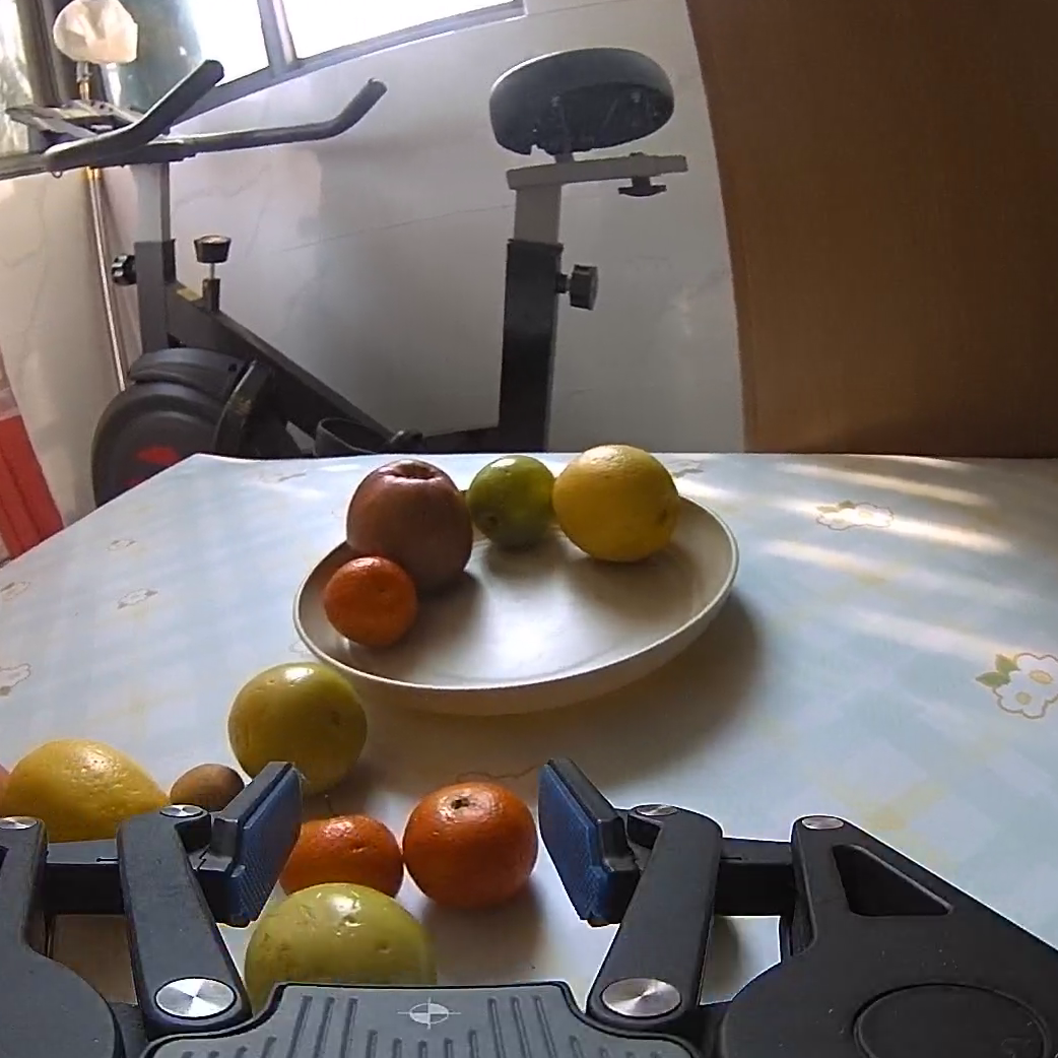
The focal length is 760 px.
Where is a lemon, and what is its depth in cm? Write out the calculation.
Position in the image: (615, 500)
Edge pixels: (573, 460), (661, 547)
Size in the image = sqrt((661 - 573)**2 + (547 - 460)**2) = 124 px
True size ~ 5.7 cm
Distance = focal length * true size / size in the image = 760 * 5.7 / 124 = 34.9 cm
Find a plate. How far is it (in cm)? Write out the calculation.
Position in the image: (536, 627)
Edge pixels: (306, 644), (730, 591)
Size in the image = sqrt((730 - 306)**2 + (644 - 591)**2) = 427 px
True size ~ 17.6 cm
Distance = focal length * true size / size in the image = 760 * 17.6 / 427 = 31.3 cm
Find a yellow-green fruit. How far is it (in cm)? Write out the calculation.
Position in the image: (300, 715)
Edge pixels: (232, 704), (363, 744)
Size in the image = sqrt((363 - 232)**2 + (744 - 704)**2) = 137 px
True size ~ 4.7 cm
Distance = focal length * true size / size in the image = 760 * 4.7 / 137 = 26.1 cm
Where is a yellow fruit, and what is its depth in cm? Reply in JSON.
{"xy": [79, 788], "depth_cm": 20.9}
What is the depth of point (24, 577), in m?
0.530
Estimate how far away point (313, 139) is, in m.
1.024
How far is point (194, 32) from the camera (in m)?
1.187
